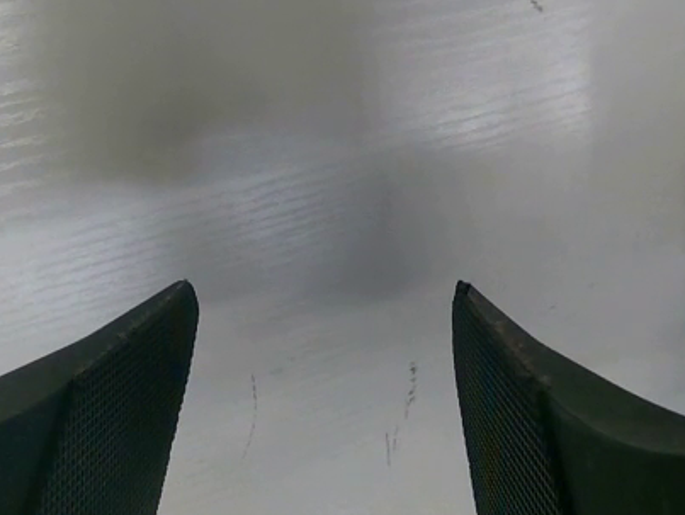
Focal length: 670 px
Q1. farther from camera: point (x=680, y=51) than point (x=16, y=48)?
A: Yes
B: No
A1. A: Yes

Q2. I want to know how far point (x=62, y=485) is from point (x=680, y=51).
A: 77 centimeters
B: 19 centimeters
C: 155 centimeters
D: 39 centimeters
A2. B: 19 centimeters

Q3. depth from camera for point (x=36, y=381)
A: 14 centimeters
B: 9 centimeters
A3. B: 9 centimeters

